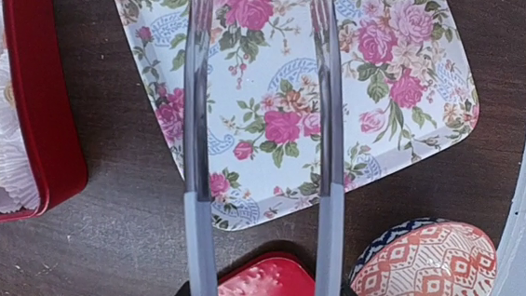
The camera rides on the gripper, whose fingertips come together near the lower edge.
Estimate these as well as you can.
Compute the displacement from the fingertips to the round pink patterned disc at [426, 286] in the end-effector frame.
[A] 13.3 cm to the left, 11.6 cm up, 7.7 cm forward
[B] 13.3 cm to the right, 11.6 cm down, 7.7 cm forward
[C] 13.3 cm to the left, 11.6 cm down, 7.7 cm forward
[D] 13.3 cm to the right, 11.6 cm up, 7.7 cm forward
B
Relative to the gripper's current aim, how far over and up or down is the floral-patterned tray at [410, 93]?
[A] 10.2 cm to the left, 2.6 cm down
[B] 10.2 cm to the right, 2.6 cm up
[C] 10.2 cm to the right, 2.6 cm down
[D] 10.2 cm to the left, 2.6 cm up
B
What's the approach distance from the fingertips to the floral-patterned tray at [410, 93]?
[A] 6.4 cm
[B] 13.3 cm
[C] 1.5 cm
[D] 3.1 cm
B
